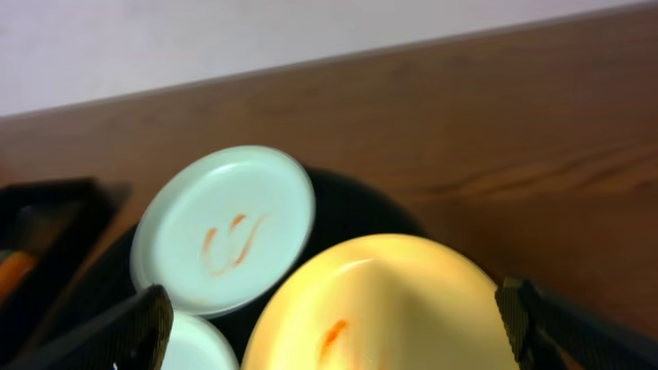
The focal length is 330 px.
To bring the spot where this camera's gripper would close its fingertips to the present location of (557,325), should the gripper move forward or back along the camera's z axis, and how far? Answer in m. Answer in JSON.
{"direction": "back", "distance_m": 0.023}

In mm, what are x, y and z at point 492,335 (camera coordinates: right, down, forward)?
(108, 98, 213)

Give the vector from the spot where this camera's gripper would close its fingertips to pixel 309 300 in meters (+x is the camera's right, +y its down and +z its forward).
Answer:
(-0.013, 0.059, 0.173)

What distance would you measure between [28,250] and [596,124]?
664 millimetres

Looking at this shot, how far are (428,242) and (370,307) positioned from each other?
0.07 metres

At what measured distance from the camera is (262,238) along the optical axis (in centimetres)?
32.5

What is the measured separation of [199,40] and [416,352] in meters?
0.57

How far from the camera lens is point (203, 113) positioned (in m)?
0.55

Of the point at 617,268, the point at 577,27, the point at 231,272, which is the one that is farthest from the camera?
the point at 577,27

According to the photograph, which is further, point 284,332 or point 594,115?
point 594,115

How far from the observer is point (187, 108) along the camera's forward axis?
574 millimetres

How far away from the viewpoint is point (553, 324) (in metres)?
0.07

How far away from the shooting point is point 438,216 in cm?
31.2

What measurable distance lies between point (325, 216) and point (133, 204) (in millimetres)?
266

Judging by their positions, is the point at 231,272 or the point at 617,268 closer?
the point at 617,268

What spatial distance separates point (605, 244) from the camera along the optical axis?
0.851 ft

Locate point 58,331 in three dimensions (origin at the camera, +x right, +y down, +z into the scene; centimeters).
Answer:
(-25.4, 14.0, 31.3)

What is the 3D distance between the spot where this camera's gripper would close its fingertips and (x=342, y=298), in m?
0.18

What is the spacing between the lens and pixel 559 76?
411mm

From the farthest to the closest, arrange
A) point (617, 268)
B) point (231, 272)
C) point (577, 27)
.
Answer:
point (577, 27) > point (231, 272) > point (617, 268)

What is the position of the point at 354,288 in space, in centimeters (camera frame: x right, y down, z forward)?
(2.3, 8.4, 26.6)

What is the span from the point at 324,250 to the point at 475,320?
0.14 meters

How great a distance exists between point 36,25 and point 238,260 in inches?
24.16

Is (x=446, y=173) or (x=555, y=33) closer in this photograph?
(x=446, y=173)

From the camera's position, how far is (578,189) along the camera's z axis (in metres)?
0.30

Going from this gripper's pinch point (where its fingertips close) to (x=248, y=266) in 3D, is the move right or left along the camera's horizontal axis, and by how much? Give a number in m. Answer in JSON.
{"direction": "left", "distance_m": 0.073}

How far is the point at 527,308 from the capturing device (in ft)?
0.27
